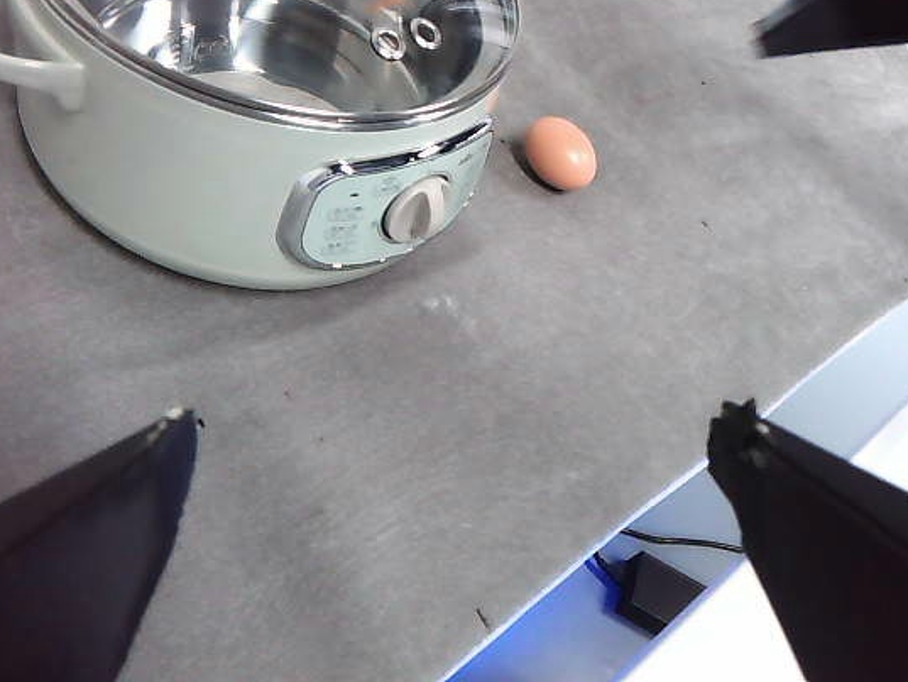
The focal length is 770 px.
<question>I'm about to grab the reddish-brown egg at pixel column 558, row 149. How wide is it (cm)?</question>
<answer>6 cm</answer>
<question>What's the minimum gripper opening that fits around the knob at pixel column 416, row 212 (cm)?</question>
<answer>3 cm</answer>
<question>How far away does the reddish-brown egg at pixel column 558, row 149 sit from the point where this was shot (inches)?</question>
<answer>21 in</answer>
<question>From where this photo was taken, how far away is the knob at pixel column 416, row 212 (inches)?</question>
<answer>14 in</answer>
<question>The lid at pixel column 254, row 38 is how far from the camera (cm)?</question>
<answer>47 cm</answer>
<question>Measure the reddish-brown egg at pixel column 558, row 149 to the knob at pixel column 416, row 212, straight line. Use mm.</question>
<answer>201 mm</answer>
